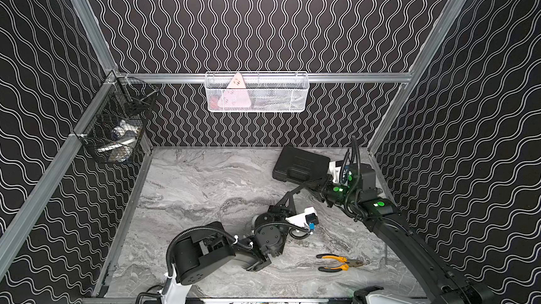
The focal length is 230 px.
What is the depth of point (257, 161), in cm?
117.5
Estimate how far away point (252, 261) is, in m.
0.639
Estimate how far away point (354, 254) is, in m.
0.884
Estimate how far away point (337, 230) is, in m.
0.945
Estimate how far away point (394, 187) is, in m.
1.088
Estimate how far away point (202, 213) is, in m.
0.991
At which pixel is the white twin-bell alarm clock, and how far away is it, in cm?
(271, 237), 63.5 cm
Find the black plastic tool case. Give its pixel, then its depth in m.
(293, 165), 1.090 m
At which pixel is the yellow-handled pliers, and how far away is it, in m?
(347, 262), 0.860 m
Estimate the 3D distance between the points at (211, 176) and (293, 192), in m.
0.465
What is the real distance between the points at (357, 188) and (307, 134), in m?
0.634
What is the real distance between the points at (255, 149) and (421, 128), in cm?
71.4
